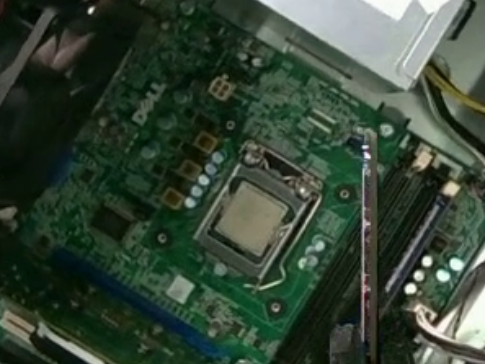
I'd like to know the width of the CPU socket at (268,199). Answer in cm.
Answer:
4.9
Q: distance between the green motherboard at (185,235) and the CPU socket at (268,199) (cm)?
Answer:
5.2
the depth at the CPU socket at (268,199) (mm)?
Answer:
359
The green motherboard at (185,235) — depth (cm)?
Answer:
36.4
